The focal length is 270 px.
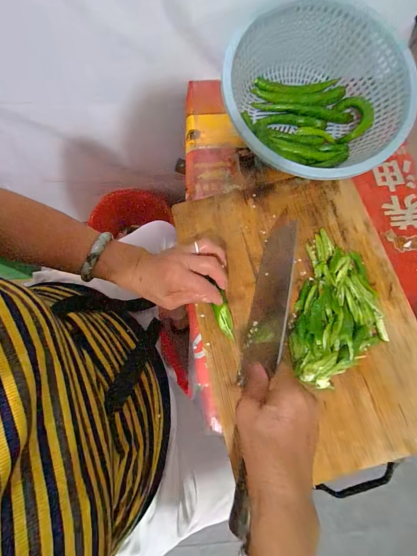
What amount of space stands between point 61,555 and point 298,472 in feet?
0.565

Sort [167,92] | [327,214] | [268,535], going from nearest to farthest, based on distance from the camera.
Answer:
[268,535], [327,214], [167,92]

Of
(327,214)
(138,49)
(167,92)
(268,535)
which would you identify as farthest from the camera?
(167,92)

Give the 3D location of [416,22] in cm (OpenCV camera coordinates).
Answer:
(32.2, -39.8, 39.6)

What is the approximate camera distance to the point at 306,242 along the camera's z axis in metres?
0.417

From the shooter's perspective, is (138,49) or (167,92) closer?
(138,49)

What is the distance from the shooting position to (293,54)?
435 mm

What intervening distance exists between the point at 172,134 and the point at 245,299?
1.736ft

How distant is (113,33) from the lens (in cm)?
44.4

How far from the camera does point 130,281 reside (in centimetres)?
35.9

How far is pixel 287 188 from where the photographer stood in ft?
1.424

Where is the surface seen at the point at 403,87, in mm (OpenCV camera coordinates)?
(284, -281, 383)

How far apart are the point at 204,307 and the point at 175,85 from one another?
489mm

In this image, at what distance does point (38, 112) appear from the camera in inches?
22.73

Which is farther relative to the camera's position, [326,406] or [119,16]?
[119,16]

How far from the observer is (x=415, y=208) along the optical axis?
0.455 m

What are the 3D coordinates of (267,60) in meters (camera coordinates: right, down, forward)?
(0.103, -0.382, 0.444)

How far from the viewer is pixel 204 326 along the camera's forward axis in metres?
0.388

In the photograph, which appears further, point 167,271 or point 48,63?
point 48,63

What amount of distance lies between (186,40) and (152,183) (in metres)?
0.444

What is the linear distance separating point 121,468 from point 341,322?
12.14 inches

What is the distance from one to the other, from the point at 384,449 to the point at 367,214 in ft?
1.040

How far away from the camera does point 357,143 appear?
0.435m
